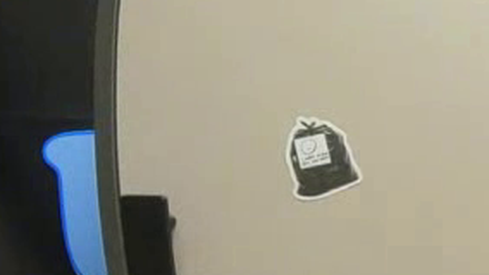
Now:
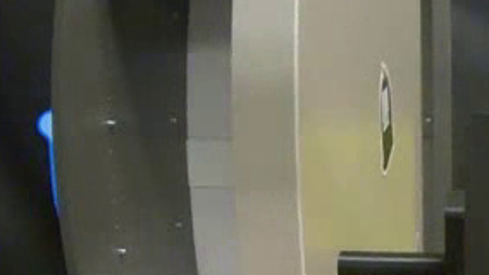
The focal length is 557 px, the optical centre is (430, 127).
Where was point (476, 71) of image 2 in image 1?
out of view
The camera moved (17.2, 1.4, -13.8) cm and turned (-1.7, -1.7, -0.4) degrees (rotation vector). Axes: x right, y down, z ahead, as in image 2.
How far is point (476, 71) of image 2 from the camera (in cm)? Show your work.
Same point in image 1: out of view, so can't triangulate
Depth by eye ~ 107.3 cm
